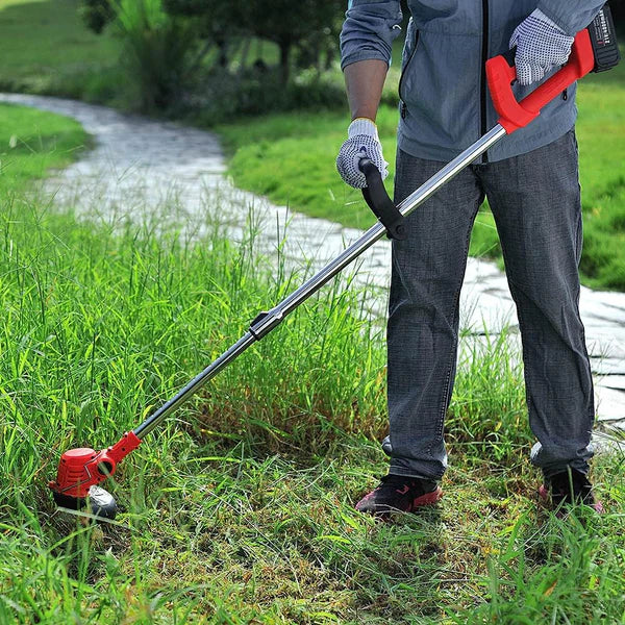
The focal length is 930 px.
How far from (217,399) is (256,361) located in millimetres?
187

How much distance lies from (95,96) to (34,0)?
22.4 meters

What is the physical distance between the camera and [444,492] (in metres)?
2.80

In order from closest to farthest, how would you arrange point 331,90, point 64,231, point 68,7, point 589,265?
point 64,231
point 589,265
point 331,90
point 68,7

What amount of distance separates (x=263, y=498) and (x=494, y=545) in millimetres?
666

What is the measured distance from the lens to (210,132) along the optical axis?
40.3 ft

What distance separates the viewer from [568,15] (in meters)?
2.22

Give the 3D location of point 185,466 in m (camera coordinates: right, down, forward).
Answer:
(-0.38, 0.46, 2.80)

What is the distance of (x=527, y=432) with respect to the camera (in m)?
3.07

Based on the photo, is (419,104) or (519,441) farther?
(519,441)

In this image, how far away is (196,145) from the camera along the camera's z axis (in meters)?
10.8

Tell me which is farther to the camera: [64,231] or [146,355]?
[64,231]

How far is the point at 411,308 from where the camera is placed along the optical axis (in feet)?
8.51

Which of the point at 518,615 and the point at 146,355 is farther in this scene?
the point at 146,355

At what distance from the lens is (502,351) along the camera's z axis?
3457 millimetres

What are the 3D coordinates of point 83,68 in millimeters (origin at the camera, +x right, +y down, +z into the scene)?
(-5012, -5355, 20438)

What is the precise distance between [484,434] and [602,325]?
1.35 meters

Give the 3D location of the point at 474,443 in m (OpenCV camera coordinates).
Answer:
(0.52, 0.42, 2.97)

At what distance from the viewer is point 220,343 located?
322cm

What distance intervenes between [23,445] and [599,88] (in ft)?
47.3

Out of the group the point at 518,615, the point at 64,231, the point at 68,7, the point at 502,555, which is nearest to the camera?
the point at 518,615

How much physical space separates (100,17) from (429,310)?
17.7 metres

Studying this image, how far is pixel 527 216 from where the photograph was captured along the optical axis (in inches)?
94.3
